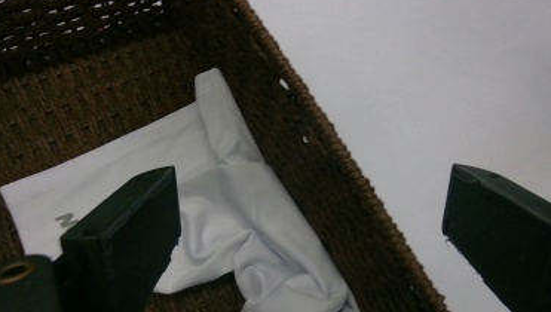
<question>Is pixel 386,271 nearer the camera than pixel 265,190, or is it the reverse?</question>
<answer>pixel 386,271</answer>
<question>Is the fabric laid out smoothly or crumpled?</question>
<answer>Partly crumpled and folded</answer>
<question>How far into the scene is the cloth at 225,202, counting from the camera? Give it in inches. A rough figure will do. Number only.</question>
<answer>8</answer>
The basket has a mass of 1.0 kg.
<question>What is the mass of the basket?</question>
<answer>The basket has a mass of 1.0 kg.</answer>
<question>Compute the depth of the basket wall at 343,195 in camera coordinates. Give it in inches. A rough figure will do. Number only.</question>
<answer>6</answer>
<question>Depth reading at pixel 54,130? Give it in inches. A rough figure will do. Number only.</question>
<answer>9</answer>
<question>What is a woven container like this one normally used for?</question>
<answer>Storing or carrying things</answer>
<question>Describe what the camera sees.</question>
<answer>A brown woven basket sits on a plain pale surface, with a crumpled white cloth inside it. Dark gripper fingers reach in from the left and right edges of the photo.</answer>
